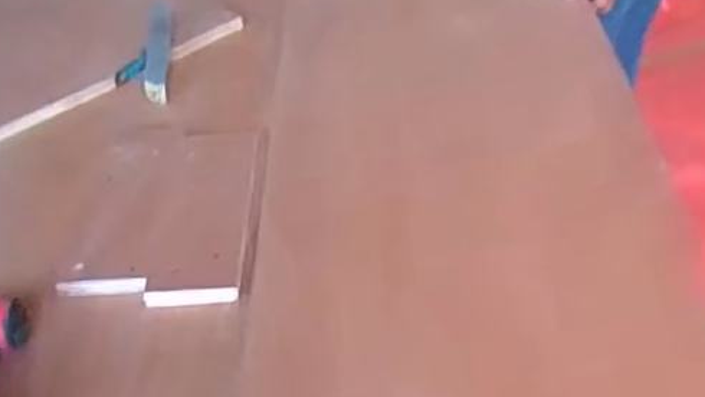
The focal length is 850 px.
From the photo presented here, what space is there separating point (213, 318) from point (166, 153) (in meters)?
0.29

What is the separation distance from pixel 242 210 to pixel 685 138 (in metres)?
1.53

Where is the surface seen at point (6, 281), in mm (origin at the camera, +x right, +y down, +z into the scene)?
(-382, 91, 920)

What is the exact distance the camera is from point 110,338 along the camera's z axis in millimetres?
866

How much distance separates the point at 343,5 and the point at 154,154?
35.8 centimetres

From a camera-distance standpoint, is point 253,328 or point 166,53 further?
point 166,53

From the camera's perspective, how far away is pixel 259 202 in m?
0.99

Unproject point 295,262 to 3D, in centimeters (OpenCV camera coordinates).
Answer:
(-6.2, 7.0, 91.7)

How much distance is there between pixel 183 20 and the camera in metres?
1.36

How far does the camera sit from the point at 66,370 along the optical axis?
0.84m

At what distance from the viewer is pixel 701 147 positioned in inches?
83.93

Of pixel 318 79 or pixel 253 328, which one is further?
pixel 318 79

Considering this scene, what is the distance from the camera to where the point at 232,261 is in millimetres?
935

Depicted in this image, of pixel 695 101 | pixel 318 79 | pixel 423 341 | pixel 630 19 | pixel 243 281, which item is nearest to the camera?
pixel 423 341

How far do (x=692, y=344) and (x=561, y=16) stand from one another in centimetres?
59.5

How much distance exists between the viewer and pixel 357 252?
90.9 cm

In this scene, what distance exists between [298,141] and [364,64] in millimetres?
152

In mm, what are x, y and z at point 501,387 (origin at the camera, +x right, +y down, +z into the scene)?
(130, 165, 740)

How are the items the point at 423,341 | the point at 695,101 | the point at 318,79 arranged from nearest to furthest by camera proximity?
the point at 423,341
the point at 318,79
the point at 695,101

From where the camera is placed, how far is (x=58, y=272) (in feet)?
3.06

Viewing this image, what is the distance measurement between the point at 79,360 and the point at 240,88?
47.0cm

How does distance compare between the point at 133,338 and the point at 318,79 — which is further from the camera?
the point at 318,79

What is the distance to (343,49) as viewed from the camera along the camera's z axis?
116.6cm
